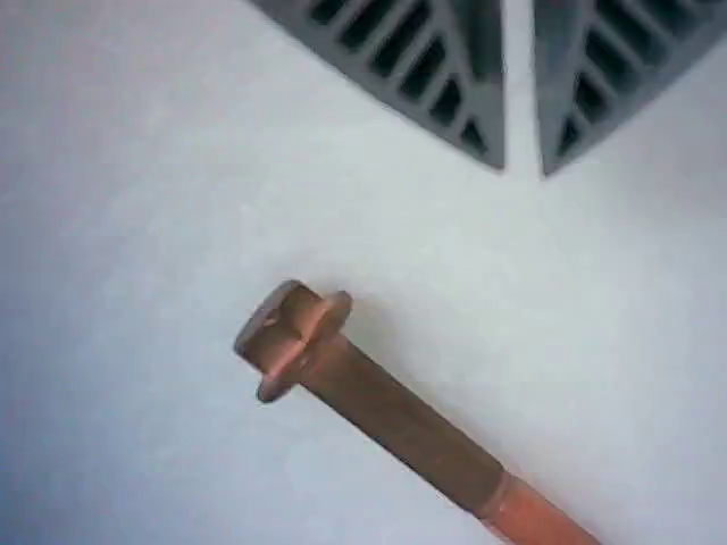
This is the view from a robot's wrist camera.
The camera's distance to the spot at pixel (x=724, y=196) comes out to 0.200 meters.
